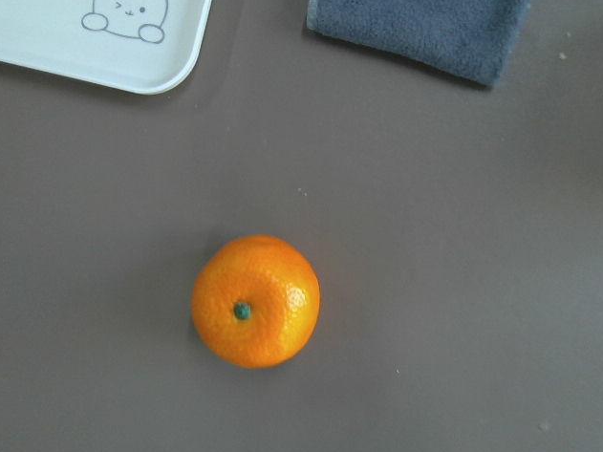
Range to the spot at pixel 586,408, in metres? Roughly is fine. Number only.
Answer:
0.26
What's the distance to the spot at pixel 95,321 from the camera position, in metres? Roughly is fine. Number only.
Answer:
0.30
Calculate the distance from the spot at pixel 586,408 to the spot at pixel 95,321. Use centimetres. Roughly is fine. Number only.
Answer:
31
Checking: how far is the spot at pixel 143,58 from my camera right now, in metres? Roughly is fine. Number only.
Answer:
0.29
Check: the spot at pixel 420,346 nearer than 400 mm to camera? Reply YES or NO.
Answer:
YES
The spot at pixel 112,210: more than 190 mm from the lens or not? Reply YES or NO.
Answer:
YES
